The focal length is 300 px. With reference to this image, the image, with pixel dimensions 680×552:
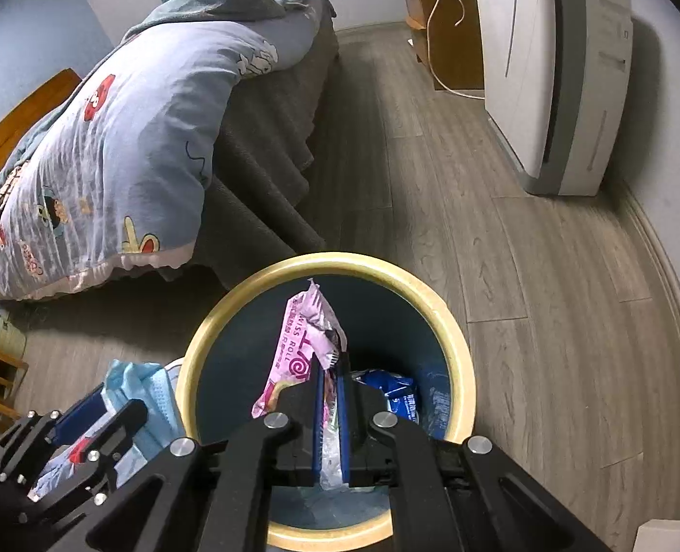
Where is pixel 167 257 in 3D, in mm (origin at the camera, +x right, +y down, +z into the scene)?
(-156, -19, 239)

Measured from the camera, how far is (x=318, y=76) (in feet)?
2.796

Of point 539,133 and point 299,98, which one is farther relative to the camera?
point 299,98

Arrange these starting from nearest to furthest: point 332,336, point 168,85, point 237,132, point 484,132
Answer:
point 332,336
point 168,85
point 237,132
point 484,132

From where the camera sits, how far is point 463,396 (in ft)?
0.602

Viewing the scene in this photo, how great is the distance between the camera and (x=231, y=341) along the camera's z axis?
0.951 feet

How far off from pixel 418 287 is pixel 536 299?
14.72 inches

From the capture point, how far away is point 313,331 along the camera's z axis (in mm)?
137

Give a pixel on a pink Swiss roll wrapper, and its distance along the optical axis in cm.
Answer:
(304, 333), 13.9 cm

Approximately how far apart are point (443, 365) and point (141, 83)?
0.394 m

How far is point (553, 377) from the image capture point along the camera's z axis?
38.1 centimetres

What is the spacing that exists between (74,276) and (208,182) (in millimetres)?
530

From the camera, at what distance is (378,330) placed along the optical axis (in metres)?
0.341

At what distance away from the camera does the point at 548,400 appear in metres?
0.364

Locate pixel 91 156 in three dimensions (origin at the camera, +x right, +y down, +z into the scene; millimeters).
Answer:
(-327, -166, 269)

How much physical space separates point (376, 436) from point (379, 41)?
7.740 feet

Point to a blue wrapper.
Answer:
(397, 391)

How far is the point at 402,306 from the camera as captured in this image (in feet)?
0.857

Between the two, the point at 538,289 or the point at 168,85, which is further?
the point at 538,289
